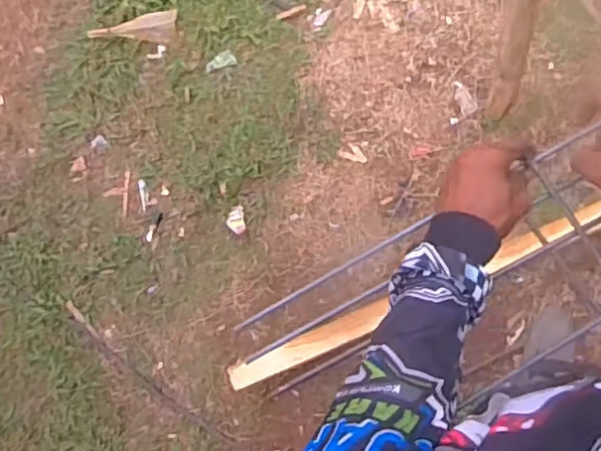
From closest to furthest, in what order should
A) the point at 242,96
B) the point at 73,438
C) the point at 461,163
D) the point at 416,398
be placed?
the point at 416,398, the point at 461,163, the point at 73,438, the point at 242,96

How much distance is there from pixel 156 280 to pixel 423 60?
0.84 m

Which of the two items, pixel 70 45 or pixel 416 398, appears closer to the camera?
pixel 416 398

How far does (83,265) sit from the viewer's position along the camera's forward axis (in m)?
1.61

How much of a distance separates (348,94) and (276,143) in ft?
0.70

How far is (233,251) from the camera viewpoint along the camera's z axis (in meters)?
1.55

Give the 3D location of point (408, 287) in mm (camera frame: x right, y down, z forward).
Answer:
(92, 53, 547)

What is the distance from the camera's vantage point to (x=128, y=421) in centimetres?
151.4

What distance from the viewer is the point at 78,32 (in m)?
1.76

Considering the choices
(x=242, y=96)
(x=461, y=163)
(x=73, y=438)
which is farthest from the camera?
(x=242, y=96)

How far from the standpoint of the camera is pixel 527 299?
4.539 ft

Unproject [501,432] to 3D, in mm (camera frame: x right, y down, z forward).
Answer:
(140, 144, 437)

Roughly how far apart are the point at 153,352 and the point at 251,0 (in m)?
0.91

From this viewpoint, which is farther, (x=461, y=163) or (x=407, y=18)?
(x=407, y=18)

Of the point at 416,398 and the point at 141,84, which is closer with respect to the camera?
the point at 416,398

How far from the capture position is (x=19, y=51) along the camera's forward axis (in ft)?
5.83

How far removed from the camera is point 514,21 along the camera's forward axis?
3.635ft

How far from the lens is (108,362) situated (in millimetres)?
1558

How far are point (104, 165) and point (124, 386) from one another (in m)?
0.55

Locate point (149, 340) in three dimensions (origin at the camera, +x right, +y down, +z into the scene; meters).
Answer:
(-0.355, 0.272, 1.551)

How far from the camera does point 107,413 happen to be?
5.000 ft

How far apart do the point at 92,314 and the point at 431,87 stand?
0.98 m

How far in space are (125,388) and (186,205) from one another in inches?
18.02
